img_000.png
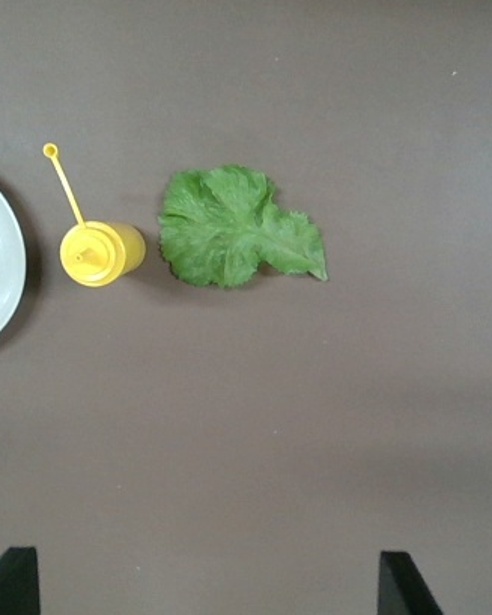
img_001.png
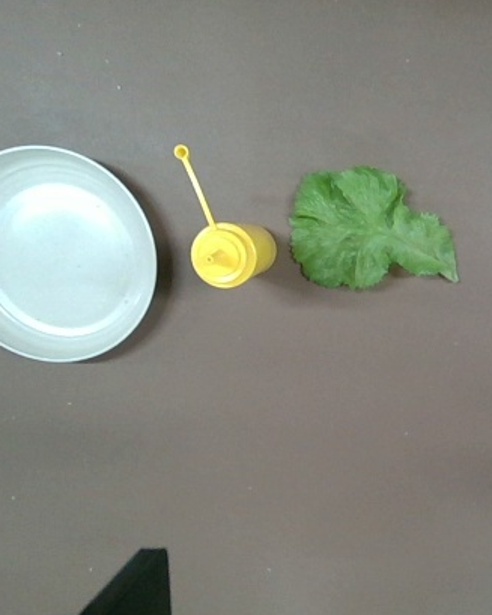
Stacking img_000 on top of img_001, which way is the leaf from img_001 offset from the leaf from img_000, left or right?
Right
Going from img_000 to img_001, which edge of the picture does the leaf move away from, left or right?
Left
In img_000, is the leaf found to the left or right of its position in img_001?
Left
